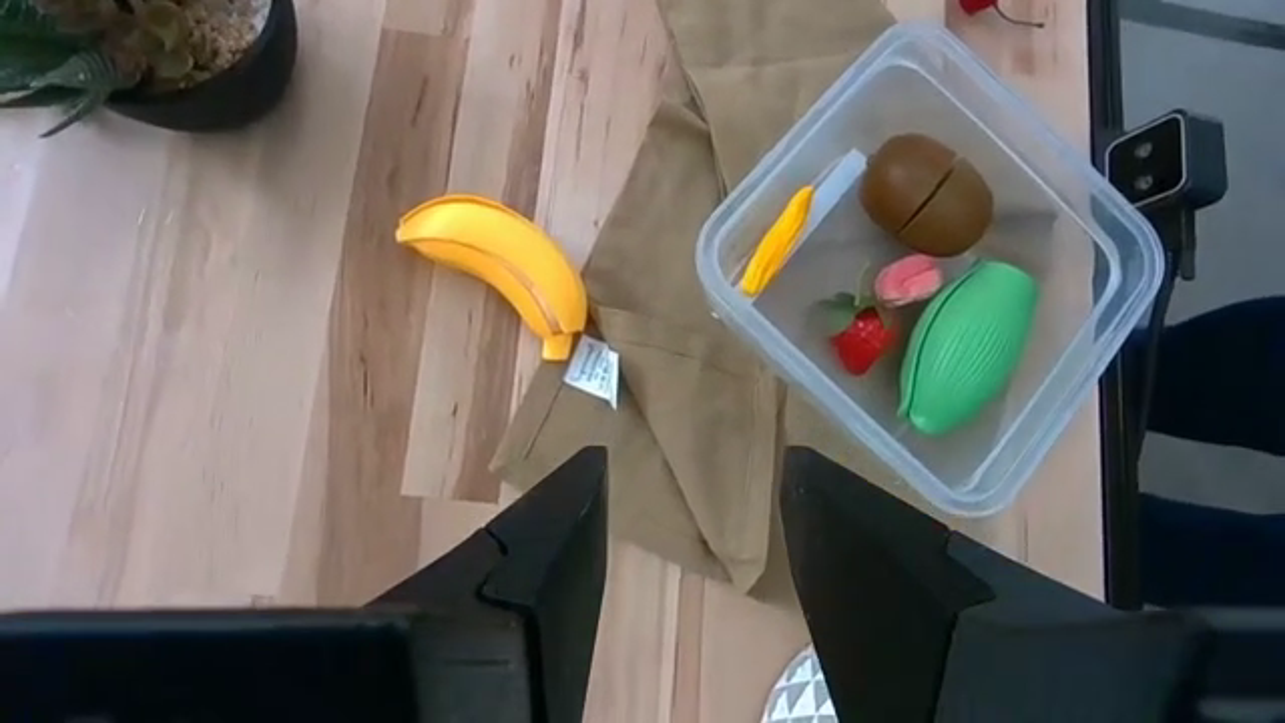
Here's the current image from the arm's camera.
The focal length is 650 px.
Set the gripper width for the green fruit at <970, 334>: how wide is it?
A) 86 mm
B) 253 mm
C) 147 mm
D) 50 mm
D
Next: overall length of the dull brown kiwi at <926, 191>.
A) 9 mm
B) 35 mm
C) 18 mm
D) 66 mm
D
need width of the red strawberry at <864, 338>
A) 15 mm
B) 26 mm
B
